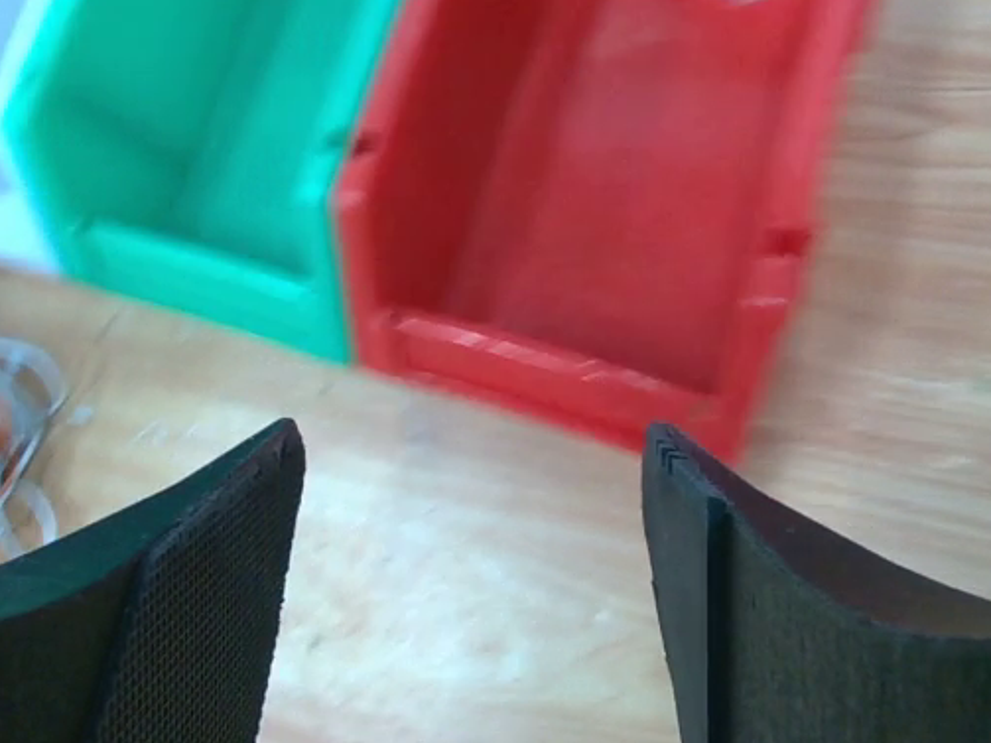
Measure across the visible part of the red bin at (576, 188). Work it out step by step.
Physical size ≈ 11.8 cm
Edge pixels: (384, 60), (819, 171)
Size in the image = √((819 - 384)² + (171 - 60)²) = 449 px
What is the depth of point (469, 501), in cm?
28.3
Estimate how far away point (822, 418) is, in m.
0.26
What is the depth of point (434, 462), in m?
0.29
